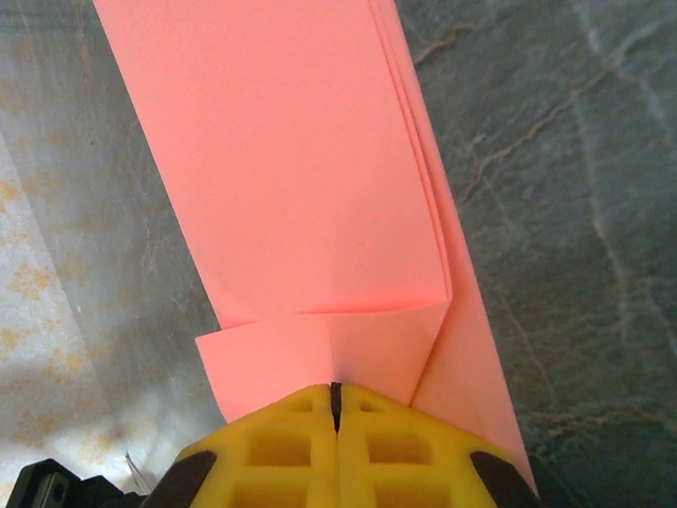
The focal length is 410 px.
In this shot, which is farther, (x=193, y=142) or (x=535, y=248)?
(x=193, y=142)

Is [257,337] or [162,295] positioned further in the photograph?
[162,295]

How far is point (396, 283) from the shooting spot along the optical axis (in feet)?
0.231

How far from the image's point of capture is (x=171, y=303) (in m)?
0.180

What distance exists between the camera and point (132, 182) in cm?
17.0

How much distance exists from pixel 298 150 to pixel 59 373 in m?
0.739

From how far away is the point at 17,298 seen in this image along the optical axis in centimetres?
61.7

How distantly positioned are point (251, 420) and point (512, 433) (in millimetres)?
44

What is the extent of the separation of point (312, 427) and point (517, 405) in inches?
1.34

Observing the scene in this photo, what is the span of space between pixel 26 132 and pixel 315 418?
43.7 centimetres

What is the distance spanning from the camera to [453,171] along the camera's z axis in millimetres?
56

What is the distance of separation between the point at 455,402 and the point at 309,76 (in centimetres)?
6.1

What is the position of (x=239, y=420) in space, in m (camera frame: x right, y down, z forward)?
(-0.019, 0.031, 0.074)

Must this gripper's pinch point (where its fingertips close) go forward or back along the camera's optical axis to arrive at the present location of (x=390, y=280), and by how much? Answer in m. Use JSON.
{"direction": "back", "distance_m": 0.022}

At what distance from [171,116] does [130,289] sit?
0.151 meters

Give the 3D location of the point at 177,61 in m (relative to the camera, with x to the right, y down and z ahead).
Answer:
(-0.043, -0.049, 0.106)

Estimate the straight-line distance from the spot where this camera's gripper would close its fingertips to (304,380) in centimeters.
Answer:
1.7

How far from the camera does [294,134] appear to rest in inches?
3.10

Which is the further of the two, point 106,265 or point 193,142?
point 106,265

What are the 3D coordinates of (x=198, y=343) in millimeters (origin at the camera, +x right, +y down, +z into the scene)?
(-58, 37, 165)

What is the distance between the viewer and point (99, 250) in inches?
10.83

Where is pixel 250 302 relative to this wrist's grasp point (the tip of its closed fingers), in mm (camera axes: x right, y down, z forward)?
(-26, -21, 23)

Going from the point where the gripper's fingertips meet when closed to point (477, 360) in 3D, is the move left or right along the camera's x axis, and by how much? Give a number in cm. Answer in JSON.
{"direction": "right", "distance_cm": 2.0}

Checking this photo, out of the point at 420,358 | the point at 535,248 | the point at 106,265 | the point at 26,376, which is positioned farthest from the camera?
the point at 26,376

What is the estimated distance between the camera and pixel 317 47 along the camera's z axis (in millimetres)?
67

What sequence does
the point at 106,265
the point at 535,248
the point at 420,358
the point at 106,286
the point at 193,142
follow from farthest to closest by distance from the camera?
the point at 106,286
the point at 106,265
the point at 193,142
the point at 420,358
the point at 535,248

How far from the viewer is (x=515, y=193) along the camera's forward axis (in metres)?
0.050
